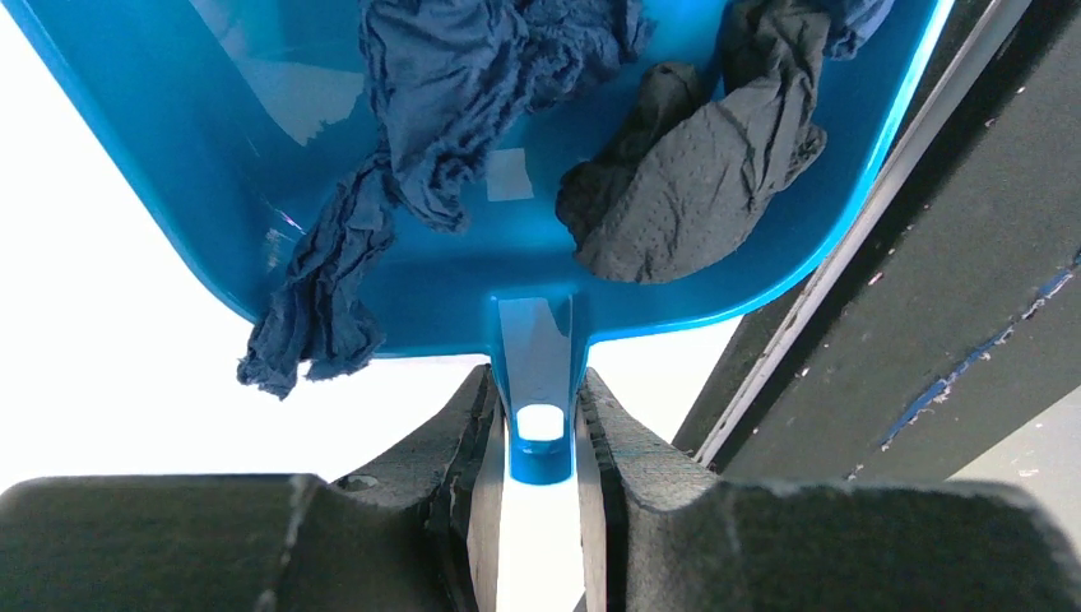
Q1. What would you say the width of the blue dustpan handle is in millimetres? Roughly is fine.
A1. 17 mm

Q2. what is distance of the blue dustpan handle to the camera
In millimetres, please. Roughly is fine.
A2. 121 mm

